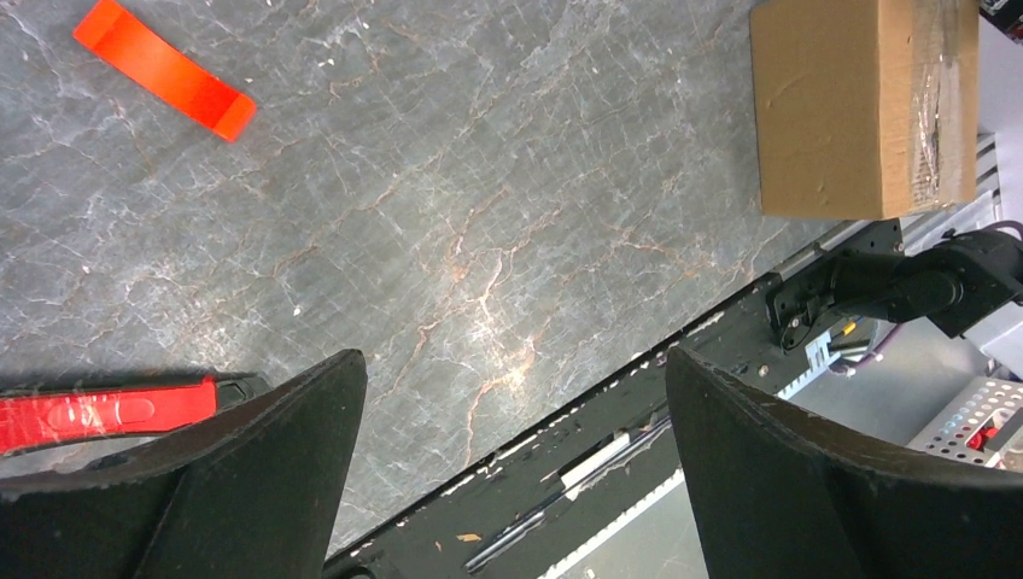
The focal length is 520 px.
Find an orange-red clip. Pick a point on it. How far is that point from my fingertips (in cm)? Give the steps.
Where the fingertips would meet: at (512, 356), depth ≈ 14.9 cm
Orange-red clip: at (111, 33), depth ≈ 25.0 cm
Ahead = object depth - fingertip depth = 25.0 - 14.9 = 10.1 cm
Right of the fingertips ≈ -19.5 cm
Down from the fingertips ≈ -14.3 cm
Distance = √(ahead² + right² + down²) = √(10.1² + (-19.5)² + (-14.3)²) = 26.2 cm
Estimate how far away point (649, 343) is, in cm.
44.2
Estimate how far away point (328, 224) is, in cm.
32.3
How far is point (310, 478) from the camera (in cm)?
10.7
